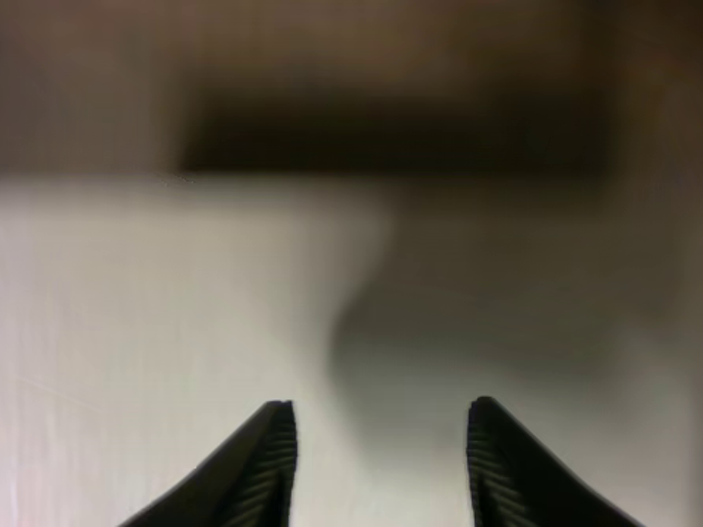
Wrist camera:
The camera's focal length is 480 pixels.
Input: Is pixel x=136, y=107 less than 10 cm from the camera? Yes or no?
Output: No
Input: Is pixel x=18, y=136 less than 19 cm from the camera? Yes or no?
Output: No
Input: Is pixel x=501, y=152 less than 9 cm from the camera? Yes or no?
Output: No
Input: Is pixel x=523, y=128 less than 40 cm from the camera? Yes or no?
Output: Yes
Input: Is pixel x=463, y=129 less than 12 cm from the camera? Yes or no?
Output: No
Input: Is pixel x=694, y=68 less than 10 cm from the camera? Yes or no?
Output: No
